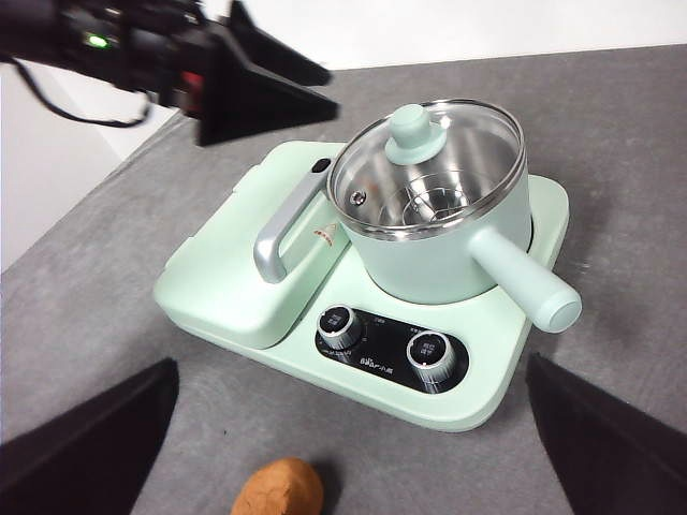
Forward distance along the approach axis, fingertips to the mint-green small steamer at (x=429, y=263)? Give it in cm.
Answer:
around 22.9 cm
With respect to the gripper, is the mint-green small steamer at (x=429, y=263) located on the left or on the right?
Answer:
right
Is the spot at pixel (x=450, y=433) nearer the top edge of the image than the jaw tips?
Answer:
no
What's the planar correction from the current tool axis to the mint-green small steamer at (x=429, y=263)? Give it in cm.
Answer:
5.7 cm right and 6.3 cm down
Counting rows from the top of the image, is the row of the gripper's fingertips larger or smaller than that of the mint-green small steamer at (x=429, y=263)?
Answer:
larger
